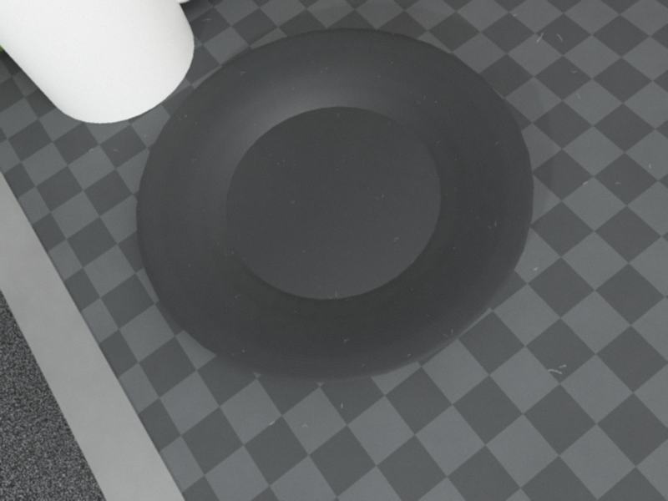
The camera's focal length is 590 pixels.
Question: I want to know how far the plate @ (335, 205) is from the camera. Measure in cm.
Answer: Approximately 28.3 cm

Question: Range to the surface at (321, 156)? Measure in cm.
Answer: Approximately 29.5 cm

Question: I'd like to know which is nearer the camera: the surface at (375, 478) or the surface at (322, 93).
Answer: The surface at (375, 478)

